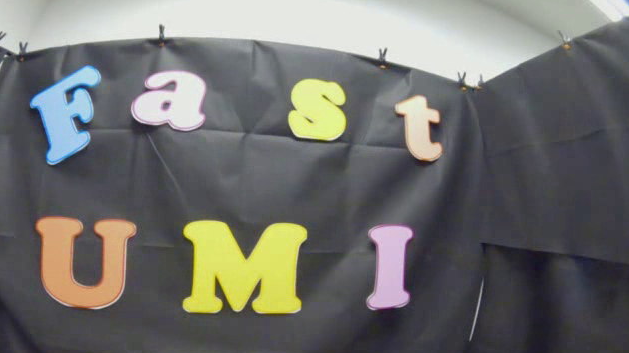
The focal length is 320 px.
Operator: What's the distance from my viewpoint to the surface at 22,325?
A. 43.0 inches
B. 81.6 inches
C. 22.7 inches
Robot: C. 22.7 inches
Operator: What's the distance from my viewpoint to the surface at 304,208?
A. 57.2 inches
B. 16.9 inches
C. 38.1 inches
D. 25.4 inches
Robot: C. 38.1 inches
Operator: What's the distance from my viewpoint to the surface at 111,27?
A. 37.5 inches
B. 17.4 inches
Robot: A. 37.5 inches
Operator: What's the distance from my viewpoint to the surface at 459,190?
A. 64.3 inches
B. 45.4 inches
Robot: B. 45.4 inches
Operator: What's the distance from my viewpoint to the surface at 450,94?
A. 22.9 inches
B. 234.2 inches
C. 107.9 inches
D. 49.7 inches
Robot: D. 49.7 inches
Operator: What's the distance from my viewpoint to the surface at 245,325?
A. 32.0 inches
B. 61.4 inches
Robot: A. 32.0 inches
